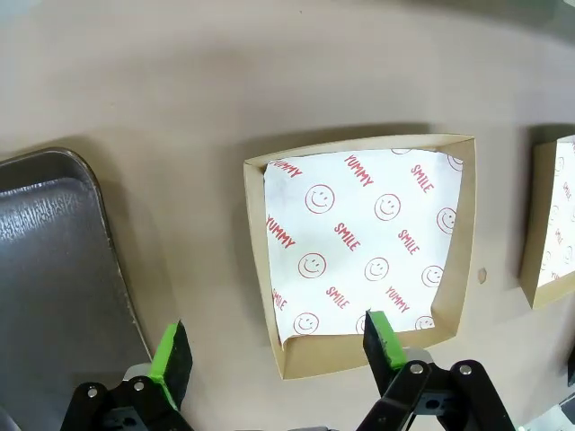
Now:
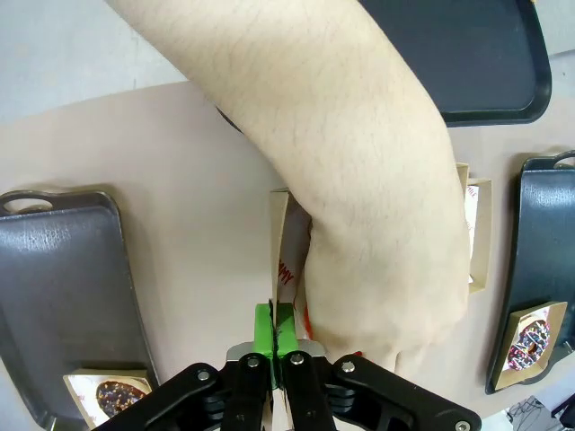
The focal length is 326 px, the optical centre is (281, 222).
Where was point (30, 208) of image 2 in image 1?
out of view
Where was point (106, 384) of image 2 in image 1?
out of view
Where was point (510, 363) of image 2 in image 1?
out of view
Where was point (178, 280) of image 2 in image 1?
[213, 294]
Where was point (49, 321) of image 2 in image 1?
[20, 358]
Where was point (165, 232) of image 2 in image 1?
[187, 214]
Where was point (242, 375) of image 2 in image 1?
on the gripper
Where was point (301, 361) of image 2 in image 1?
on the gripper
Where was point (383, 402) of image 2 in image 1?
on the gripper
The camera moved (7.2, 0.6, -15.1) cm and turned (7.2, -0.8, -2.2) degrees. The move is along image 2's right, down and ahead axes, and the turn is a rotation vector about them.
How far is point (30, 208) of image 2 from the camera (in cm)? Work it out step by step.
In image 1: out of view, so can't triangulate
Estimated depth ≈ 31.8 cm
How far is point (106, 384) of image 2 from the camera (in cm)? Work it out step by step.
In image 1: out of view, so can't triangulate
Estimated depth ≈ 33.8 cm
